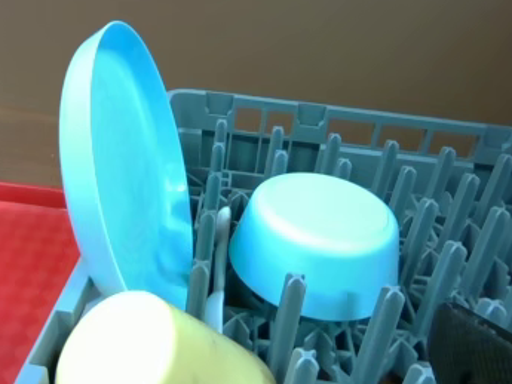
(1) Forward gap along the gripper's pointing direction between gripper tips and the plate at pixel column 117, row 165 in mm? No need to be exact.
Solution: 197 mm
(2) How far must I translate sideways so my jaws align with the plate at pixel column 117, row 165 in mm? No need to be exact.
Solution: 52 mm to the left
